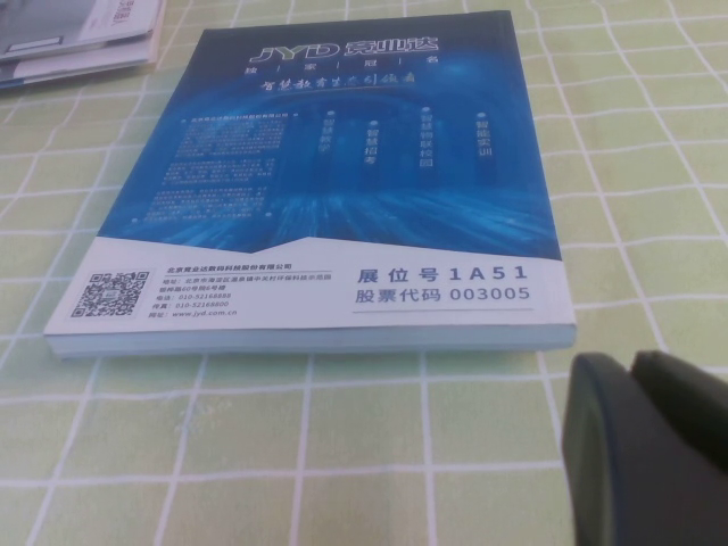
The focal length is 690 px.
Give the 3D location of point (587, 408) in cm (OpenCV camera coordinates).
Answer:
(3.5, 1.9, 10.5)

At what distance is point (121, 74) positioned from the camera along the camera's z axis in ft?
1.738

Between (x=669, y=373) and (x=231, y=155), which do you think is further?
(x=231, y=155)

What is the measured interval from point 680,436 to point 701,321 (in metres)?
0.229

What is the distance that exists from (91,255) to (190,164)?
3.02 inches

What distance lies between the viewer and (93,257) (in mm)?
317

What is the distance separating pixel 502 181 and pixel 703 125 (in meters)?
0.150

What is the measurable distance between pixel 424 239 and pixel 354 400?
0.253 ft

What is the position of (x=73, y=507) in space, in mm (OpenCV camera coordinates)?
(-105, 85, 258)

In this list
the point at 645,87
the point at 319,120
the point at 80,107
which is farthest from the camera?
the point at 80,107

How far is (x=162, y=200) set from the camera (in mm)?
343

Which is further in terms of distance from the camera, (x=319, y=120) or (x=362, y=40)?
(x=362, y=40)

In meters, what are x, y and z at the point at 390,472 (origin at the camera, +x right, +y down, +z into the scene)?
(0.013, 0.071, 0.252)

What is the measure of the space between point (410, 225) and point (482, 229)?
0.105ft

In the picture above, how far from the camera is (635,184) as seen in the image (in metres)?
0.360

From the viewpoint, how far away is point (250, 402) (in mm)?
283

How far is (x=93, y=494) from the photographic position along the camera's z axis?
26.1cm

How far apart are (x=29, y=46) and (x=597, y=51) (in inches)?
16.30

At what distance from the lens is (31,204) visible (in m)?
0.412

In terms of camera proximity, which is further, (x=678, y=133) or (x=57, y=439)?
(x=678, y=133)

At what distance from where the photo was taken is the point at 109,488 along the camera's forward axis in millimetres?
262

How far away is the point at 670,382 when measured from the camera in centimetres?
10.1

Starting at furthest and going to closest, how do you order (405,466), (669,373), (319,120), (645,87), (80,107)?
1. (80,107)
2. (645,87)
3. (319,120)
4. (405,466)
5. (669,373)
